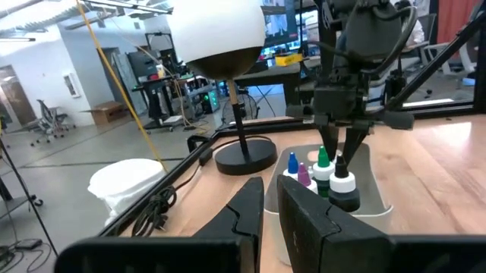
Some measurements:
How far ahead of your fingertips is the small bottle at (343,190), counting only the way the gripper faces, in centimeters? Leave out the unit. 14
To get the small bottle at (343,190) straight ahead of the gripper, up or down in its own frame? down
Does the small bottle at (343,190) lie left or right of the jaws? right
